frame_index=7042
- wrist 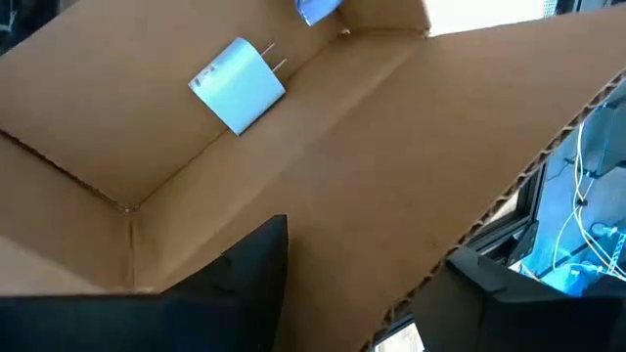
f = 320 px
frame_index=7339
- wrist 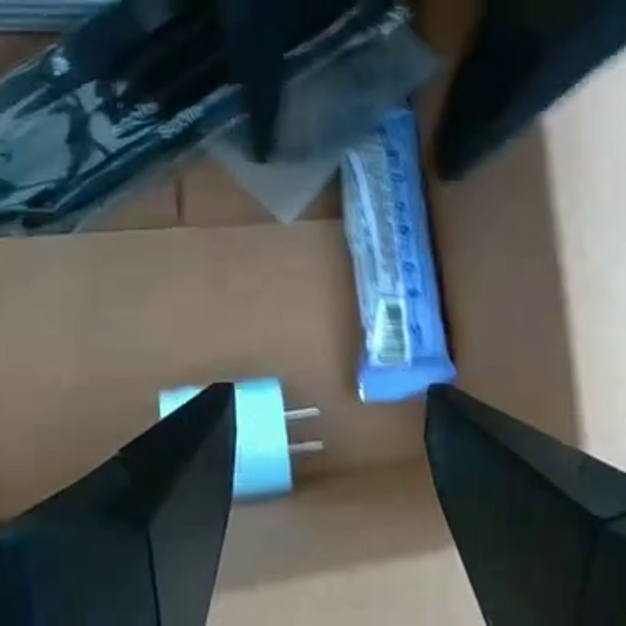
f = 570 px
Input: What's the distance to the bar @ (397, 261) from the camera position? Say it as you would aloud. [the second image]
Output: two hundred twenty-five millimetres
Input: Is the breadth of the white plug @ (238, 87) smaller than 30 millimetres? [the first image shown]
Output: nope
